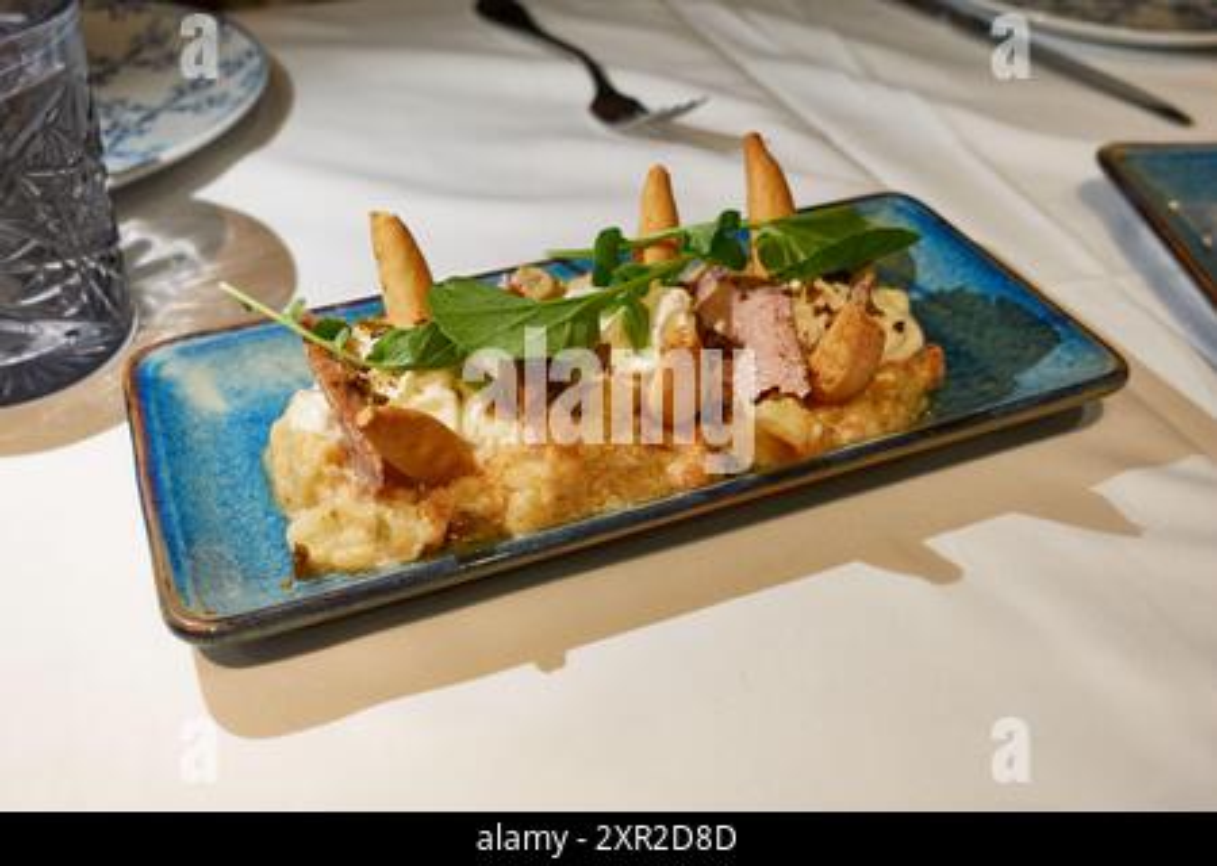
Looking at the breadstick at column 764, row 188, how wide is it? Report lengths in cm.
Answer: Roughly 1.1 cm
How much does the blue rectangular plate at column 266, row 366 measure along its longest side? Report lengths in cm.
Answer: Roughly 25.6 cm
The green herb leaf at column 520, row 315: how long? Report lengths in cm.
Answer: Roughly 6.3 cm
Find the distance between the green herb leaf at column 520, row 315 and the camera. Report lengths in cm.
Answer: Roughly 49.0 cm
